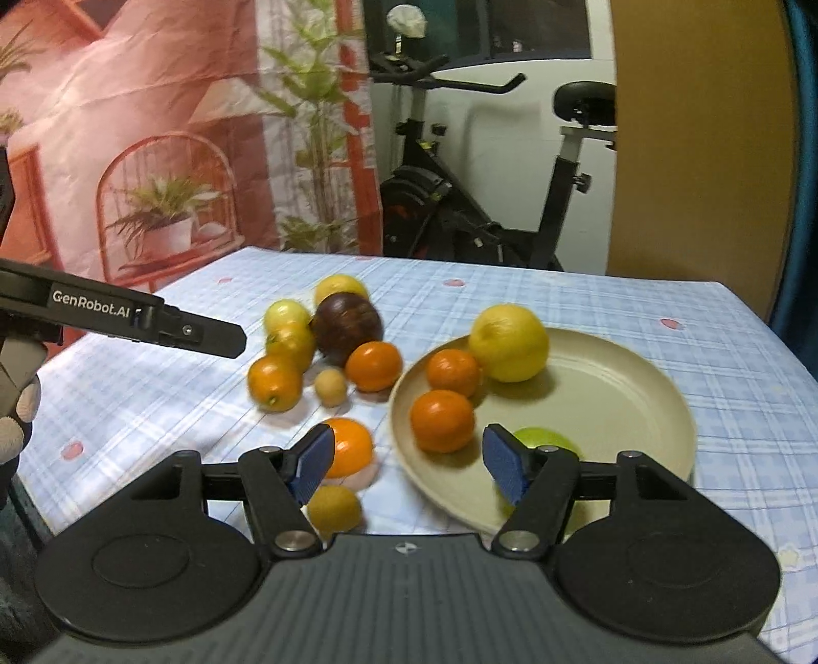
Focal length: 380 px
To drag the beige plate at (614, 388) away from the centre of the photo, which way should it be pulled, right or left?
right
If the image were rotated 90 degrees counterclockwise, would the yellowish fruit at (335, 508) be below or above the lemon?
below
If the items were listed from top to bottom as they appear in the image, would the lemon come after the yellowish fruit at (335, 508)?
no
